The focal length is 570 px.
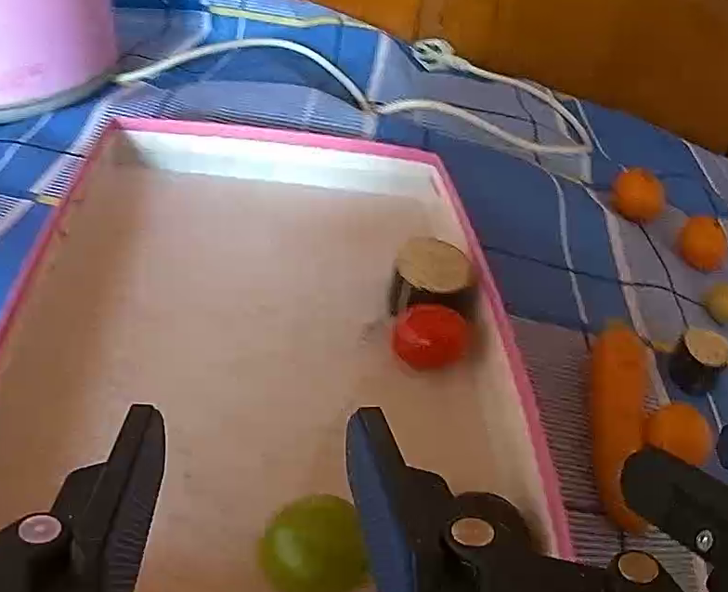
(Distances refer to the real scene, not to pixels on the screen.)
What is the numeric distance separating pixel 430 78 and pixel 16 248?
1.191 feet

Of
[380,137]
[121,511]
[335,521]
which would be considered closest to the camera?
[121,511]

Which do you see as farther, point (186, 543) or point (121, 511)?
point (186, 543)

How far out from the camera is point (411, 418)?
217 millimetres

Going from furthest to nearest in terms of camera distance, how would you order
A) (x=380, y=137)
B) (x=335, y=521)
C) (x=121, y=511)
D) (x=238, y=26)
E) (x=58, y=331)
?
1. (x=238, y=26)
2. (x=380, y=137)
3. (x=58, y=331)
4. (x=335, y=521)
5. (x=121, y=511)

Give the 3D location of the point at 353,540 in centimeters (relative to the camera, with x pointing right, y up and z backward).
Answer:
(-0.1, -6.8, -14.9)

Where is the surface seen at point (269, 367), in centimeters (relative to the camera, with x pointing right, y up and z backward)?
(-3.6, -2.8, -22.0)

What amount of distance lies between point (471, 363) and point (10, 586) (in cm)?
20.5

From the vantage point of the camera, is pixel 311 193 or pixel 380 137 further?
pixel 380 137

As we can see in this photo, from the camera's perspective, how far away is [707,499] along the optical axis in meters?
0.12

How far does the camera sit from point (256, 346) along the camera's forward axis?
22.6 cm

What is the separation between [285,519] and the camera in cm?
15.2

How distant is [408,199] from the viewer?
0.32 m

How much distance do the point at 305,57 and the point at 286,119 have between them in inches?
5.47

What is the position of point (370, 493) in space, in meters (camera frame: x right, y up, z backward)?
(0.002, -0.035, -0.099)

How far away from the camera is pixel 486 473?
0.20 m

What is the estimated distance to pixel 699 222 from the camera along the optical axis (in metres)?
0.35

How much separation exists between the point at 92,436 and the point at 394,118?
27.5 cm

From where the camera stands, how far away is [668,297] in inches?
12.67

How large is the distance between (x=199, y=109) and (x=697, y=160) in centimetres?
46.6

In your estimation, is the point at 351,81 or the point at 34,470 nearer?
the point at 34,470

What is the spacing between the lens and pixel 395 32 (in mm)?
501

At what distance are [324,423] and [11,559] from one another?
148mm
